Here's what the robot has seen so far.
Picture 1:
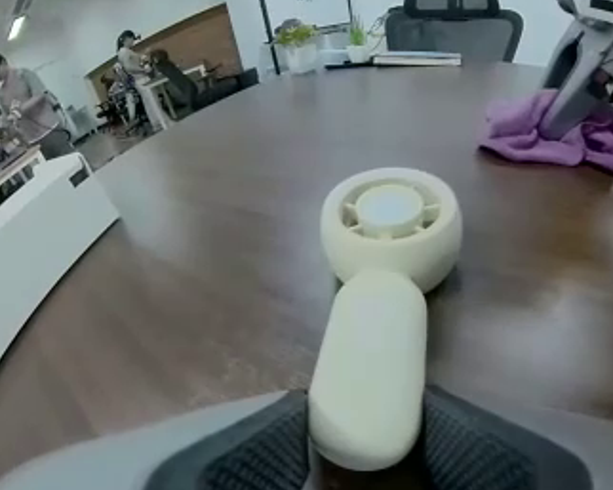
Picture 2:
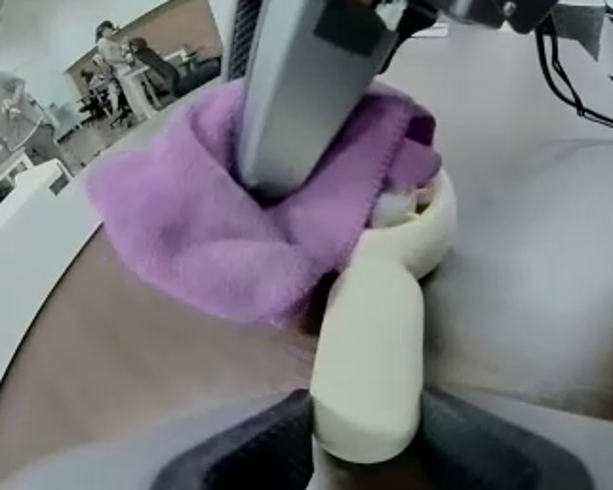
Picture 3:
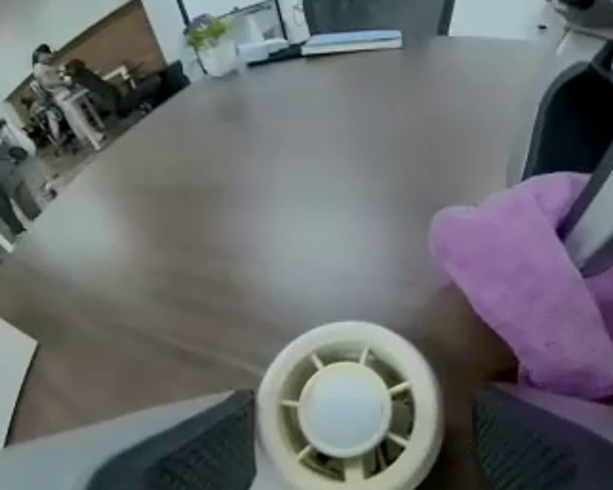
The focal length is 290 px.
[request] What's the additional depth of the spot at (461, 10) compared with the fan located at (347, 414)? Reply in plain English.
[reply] That's about 188.2 centimetres.
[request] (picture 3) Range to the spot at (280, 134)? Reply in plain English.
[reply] Maybe 33.3 centimetres.
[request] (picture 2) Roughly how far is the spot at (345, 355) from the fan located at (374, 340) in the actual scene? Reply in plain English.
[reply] Approximately 1.1 centimetres.
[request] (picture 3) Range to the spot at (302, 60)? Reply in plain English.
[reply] Maybe 56.4 centimetres.
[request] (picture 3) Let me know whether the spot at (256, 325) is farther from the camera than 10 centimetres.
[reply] Yes.
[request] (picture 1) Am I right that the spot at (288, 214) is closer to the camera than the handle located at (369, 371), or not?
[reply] No.
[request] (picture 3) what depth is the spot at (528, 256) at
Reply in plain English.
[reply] The depth is 8.4 centimetres.
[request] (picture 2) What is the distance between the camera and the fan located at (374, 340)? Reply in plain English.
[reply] That's 9.4 centimetres.
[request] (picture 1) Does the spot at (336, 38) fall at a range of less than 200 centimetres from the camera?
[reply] No.
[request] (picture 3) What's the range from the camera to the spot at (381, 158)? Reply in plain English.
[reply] The depth is 25.0 centimetres.
